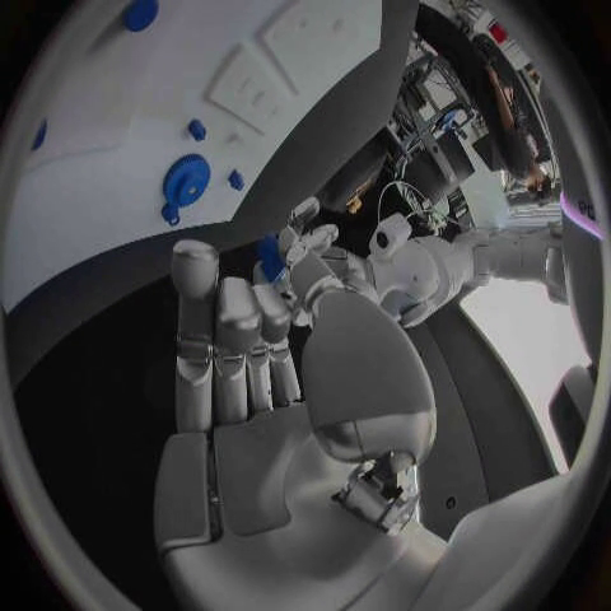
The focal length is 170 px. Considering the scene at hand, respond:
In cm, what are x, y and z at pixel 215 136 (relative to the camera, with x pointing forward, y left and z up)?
(14.5, 9.5, 15.3)

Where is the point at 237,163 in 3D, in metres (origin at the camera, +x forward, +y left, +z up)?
(0.208, 0.091, 0.166)

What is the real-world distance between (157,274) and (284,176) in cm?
31.6

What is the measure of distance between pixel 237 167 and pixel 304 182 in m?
0.309

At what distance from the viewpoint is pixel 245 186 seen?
27.0 cm

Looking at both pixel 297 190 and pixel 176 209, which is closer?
pixel 176 209

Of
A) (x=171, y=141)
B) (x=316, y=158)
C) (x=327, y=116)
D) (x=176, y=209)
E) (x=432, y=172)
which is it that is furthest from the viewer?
(x=432, y=172)

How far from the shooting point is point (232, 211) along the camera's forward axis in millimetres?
305

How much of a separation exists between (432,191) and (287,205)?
108.7 centimetres

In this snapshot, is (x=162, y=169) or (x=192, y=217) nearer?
(x=162, y=169)

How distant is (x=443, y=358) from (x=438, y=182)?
5.571 feet

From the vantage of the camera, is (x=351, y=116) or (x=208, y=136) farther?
(x=351, y=116)

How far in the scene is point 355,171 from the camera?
3.577 feet

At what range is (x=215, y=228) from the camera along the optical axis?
12.32 inches

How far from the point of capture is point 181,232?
0.230 metres

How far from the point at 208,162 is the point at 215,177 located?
33 mm

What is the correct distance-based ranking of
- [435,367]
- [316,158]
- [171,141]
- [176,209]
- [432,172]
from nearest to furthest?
1. [171,141]
2. [176,209]
3. [316,158]
4. [432,172]
5. [435,367]

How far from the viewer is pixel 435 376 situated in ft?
5.547

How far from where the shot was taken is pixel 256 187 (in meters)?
0.313

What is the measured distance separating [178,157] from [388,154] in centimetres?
153.5

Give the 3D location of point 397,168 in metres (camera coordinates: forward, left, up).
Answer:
(1.090, -0.787, 0.887)

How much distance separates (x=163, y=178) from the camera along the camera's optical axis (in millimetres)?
132

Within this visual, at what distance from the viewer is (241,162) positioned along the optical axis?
0.213 meters
